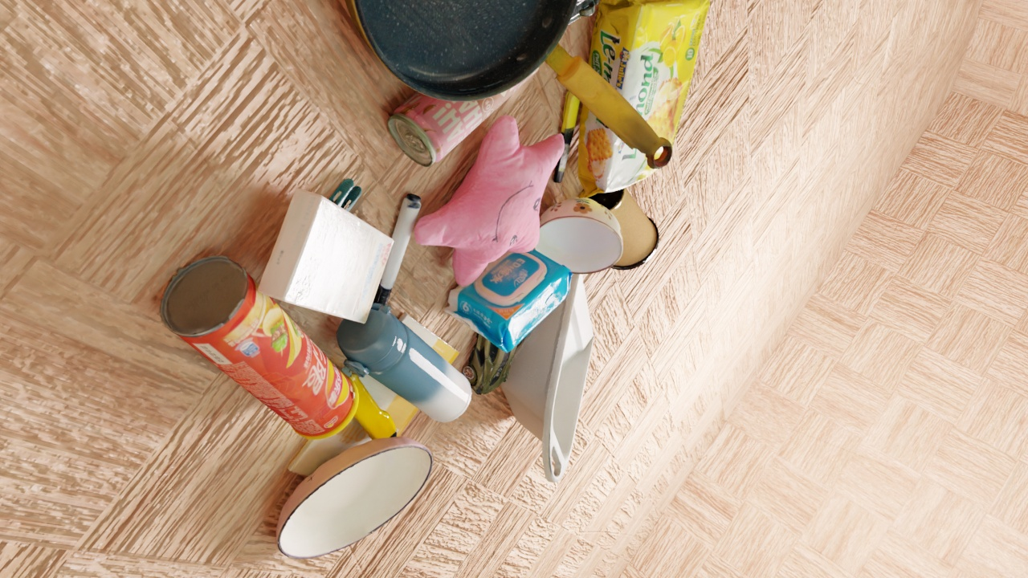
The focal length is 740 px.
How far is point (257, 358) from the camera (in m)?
0.590
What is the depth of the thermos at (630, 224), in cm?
101.5
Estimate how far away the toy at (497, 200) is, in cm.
77.8
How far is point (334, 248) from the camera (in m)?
0.606
